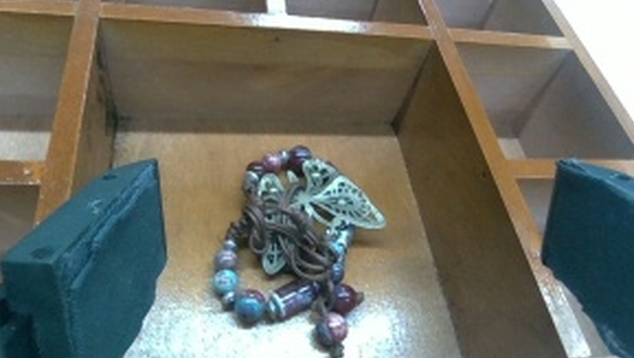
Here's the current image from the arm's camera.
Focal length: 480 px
In this picture, how far from the camera is the brass butterfly charm at 341,200?
17.8 cm
What's the z-distance of pixel 161,163 from the camera?
18.2 cm
distance the brass butterfly charm at 341,200 and pixel 161,163
7.1 cm
